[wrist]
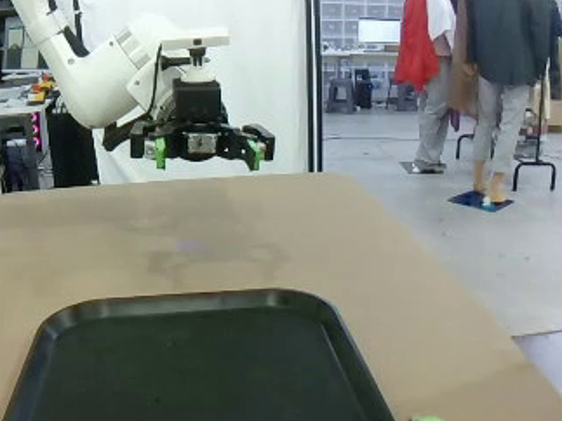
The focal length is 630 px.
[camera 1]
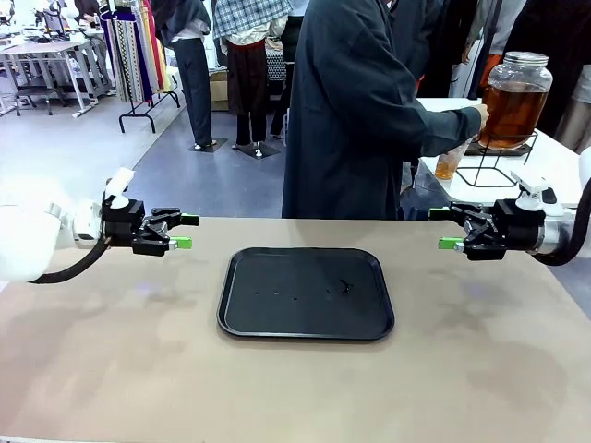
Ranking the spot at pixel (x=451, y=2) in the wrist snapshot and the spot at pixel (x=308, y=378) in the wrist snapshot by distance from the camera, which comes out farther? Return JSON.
{"answer": "spot at pixel (x=451, y=2) in the wrist snapshot"}
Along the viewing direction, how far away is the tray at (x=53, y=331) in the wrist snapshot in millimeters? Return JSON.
{"answer_mm": 516}
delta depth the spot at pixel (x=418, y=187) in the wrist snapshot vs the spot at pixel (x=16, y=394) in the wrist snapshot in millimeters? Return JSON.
{"answer_mm": 3820}
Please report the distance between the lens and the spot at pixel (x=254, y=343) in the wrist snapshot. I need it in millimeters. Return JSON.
{"answer_mm": 517}
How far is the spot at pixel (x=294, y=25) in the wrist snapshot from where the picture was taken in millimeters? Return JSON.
{"answer_mm": 2357}
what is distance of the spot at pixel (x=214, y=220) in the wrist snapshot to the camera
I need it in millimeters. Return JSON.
{"answer_mm": 808}
